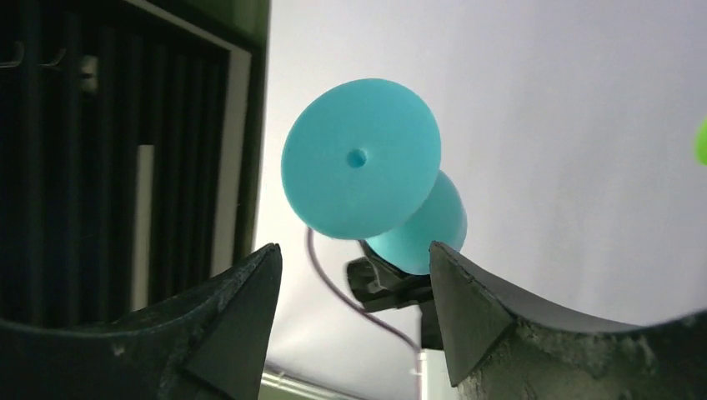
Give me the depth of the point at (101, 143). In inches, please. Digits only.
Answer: 62.6
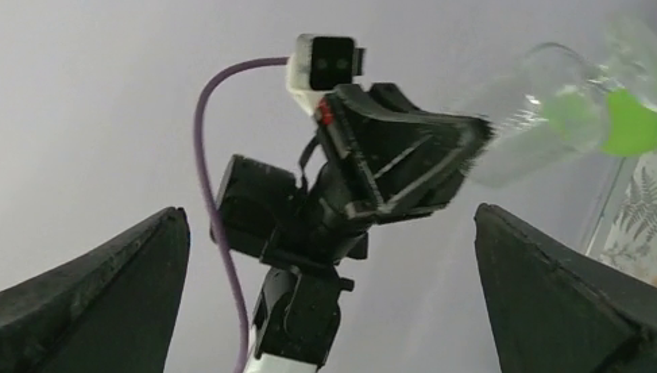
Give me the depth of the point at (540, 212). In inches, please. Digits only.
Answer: 34.6
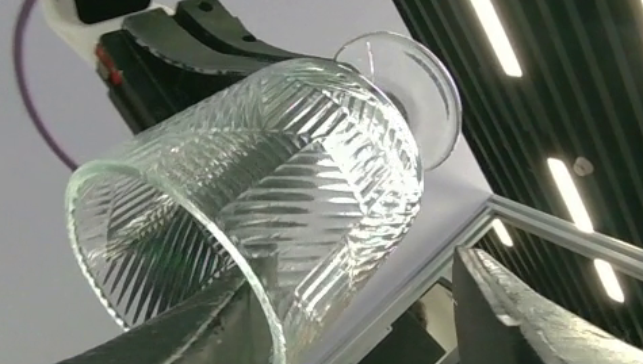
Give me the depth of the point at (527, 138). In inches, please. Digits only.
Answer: 120.1
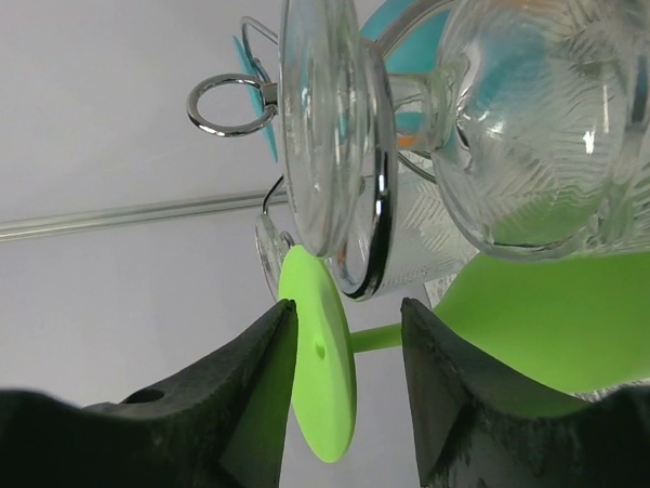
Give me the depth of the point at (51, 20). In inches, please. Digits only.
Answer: 23.5
